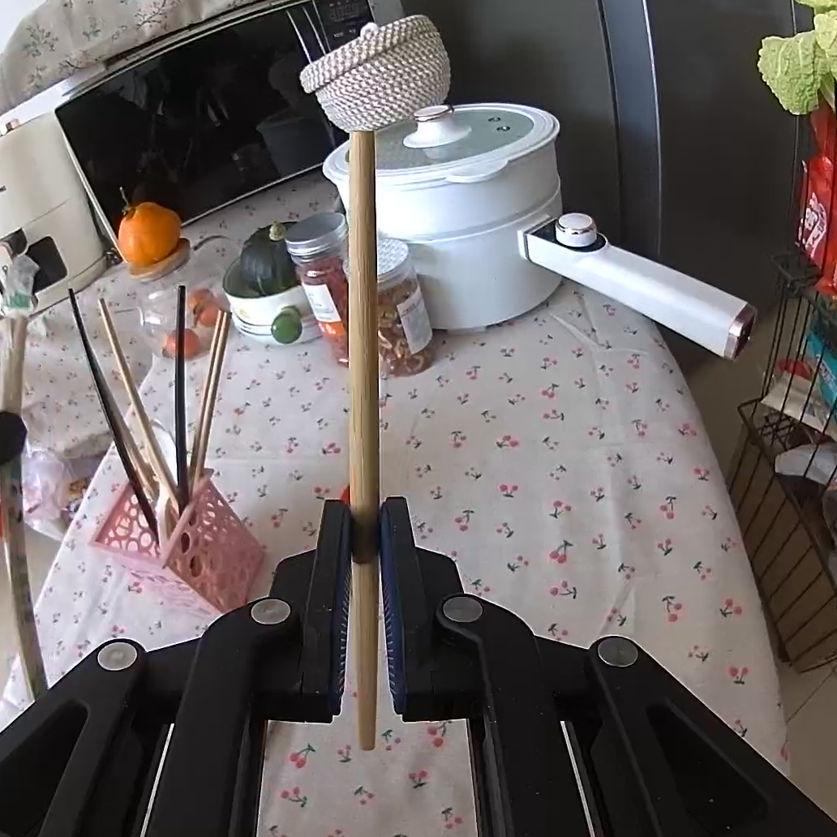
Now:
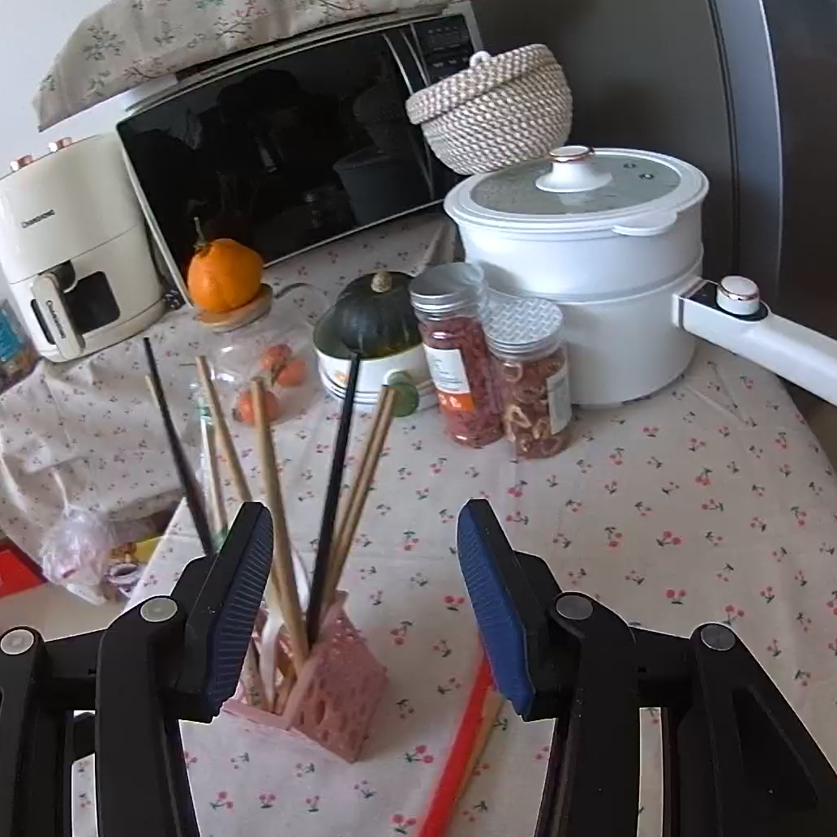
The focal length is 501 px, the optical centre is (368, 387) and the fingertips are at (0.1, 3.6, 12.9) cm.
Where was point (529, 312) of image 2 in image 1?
[382, 251]
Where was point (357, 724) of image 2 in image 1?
[236, 588]
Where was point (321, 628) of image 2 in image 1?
[192, 495]
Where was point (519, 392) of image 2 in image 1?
[378, 318]
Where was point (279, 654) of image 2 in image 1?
[169, 520]
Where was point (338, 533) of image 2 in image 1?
[200, 419]
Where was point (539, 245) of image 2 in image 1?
[396, 194]
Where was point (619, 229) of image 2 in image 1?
[450, 178]
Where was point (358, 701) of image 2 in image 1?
[236, 568]
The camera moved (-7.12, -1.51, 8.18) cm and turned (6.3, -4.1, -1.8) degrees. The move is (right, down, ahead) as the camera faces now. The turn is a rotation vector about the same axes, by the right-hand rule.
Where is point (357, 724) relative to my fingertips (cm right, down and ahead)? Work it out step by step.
Match in image 1: (236, 588)
Lens distortion: too large to triangulate
Estimated depth: about 24.2 cm
Right of the camera: about -0.7 cm
Down from the camera: about 19.5 cm
Offset = (right, down, depth) - fingertips = (-0.7, 19.5, 24.2) - (0.1, 3.6, 12.9) = (-0.8, 15.9, 11.3) cm
Between the fingers? no
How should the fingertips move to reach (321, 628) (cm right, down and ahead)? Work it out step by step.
Match in image 1: (192, 495)
Lens distortion: too large to triangulate
Estimated depth: about 21.5 cm
Right of the camera: about -2.2 cm
Down from the camera: about 11.3 cm
Offset = (right, down, depth) - fingertips = (-2.2, 11.3, 21.5) - (0.1, 3.6, 12.9) = (-2.3, 7.7, 8.6) cm
Between the fingers? no
